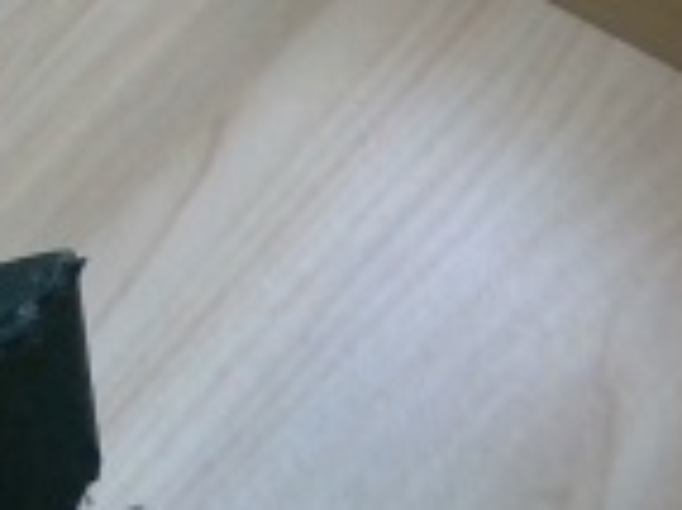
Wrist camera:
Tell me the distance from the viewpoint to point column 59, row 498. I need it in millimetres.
84 millimeters
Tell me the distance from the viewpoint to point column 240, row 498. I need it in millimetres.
179 millimeters
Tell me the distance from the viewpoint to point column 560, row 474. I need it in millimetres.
167 millimeters
